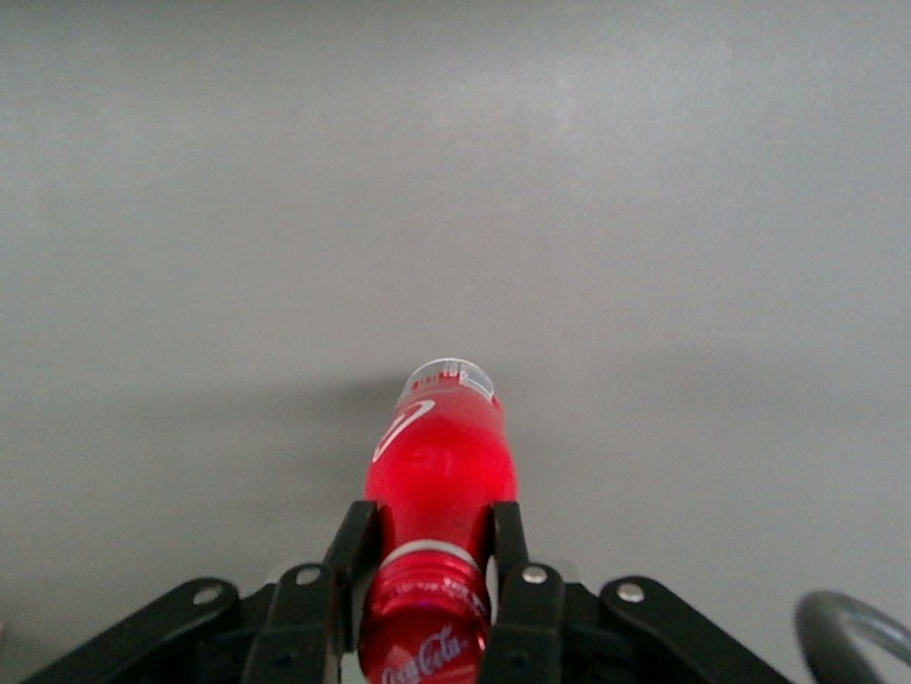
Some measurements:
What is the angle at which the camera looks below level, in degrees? 78°.
